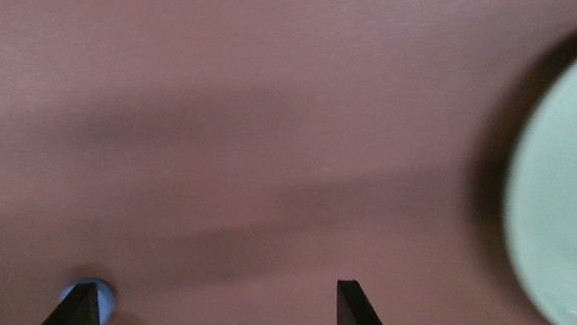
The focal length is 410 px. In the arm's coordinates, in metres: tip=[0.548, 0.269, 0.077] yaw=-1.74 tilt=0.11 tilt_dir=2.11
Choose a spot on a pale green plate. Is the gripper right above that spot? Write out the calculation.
Pale green plate: at (540, 197)
Spot straight below the gripper: (236, 216)
Error right in the picture ≈ 0.170 m
Error up in the picture ≈ 0.015 m
Picture right, in the arm's axes = (cos(yaw), sin(yaw)) = (cos(-1.74), sin(-1.74)) = (-0.168, -0.986)
Picture up, in the arm's axes = (-sin(yaw), cos(yaw)) = (0.986, -0.168)
Move = error right * picture right + error up * picture up = 0.170 * (-0.168, -0.986) + 0.015 * (0.986, -0.168) = (-0.014, -0.170) m
Target = tip + move = (0.548, 0.269) + (-0.014, -0.170) = (0.534, 0.099) m
Distance to move = sqrt((-0.014)^2 + (-0.170)^2) = 0.171 m
Lined up (within 0.02 m)? 0.171 >= 0.02, so no
